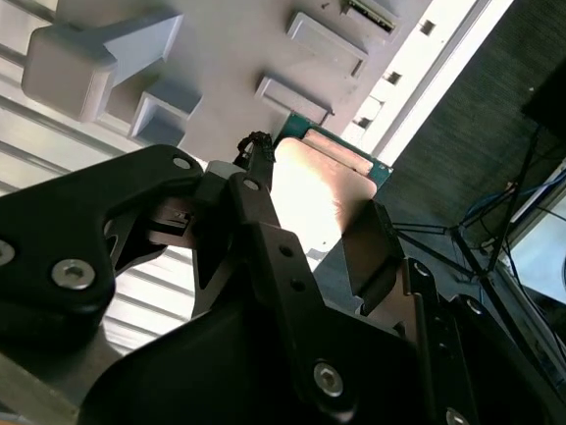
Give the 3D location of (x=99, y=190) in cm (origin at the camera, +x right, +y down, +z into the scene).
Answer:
(-4.0, -0.5, 8.6)

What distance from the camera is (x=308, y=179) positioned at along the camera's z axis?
5.84 inches

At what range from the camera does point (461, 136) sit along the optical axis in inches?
46.53

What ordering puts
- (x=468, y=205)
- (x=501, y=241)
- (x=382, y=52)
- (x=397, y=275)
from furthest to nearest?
(x=468, y=205)
(x=501, y=241)
(x=382, y=52)
(x=397, y=275)

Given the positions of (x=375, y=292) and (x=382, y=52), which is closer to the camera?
(x=375, y=292)

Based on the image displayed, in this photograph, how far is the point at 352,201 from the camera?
0.154m

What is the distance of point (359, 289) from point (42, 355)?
3.84 inches

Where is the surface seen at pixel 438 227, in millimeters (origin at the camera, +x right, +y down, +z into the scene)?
(495, 47, 1224)

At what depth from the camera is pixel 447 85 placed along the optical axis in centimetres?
29.1

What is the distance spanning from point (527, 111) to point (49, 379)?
1.325 metres

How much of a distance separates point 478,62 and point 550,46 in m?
0.193

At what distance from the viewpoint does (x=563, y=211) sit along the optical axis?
3.802 ft

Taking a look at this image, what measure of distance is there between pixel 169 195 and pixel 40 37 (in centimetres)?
9.5

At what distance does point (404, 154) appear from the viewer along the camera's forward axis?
1218 mm

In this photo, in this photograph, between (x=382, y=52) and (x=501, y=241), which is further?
(x=501, y=241)

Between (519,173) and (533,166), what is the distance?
4.3 centimetres

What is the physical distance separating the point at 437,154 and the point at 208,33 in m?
1.092

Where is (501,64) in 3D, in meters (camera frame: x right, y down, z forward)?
(0.610, -0.413, 1.065)

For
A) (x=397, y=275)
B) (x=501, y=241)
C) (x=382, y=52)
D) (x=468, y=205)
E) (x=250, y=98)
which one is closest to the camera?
(x=397, y=275)

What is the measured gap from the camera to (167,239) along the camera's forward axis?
0.109 m

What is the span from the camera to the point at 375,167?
0.148 m

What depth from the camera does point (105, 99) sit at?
165 mm

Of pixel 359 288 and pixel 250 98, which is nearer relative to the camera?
pixel 359 288
